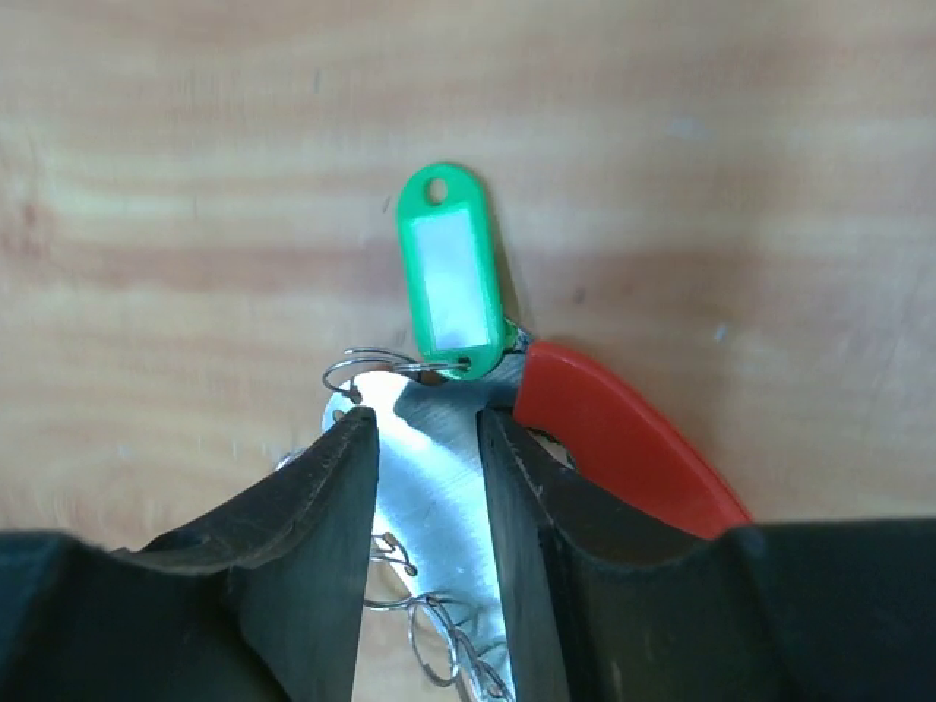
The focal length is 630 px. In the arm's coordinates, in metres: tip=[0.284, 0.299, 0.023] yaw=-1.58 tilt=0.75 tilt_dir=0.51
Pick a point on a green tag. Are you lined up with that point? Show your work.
Green tag: at (440, 208)
Going straight down, the gripper lands at: (424, 417)
Offset right in the picture ≈ 0.006 m
Offset up in the picture ≈ 0.050 m
Picture right, in the arm's axes = (cos(yaw), sin(yaw)) = (cos(-1.58), sin(-1.58)) = (-0.009, -1.000)
Picture up, in the arm's axes = (-sin(yaw), cos(yaw)) = (1.000, -0.009)
Move = offset right × picture right + offset up × picture up = 0.006 × (-0.009, -1.000) + 0.050 × (1.000, -0.009) = (0.050, -0.006) m
New position = tip + move = (0.284, 0.299) + (0.050, -0.006) = (0.334, 0.293) m
Distance to move = √(0.050² + (-0.006)²) = 0.050 m
Lined up (within 0.02 m)? 0.050 ≥ 0.02, so no
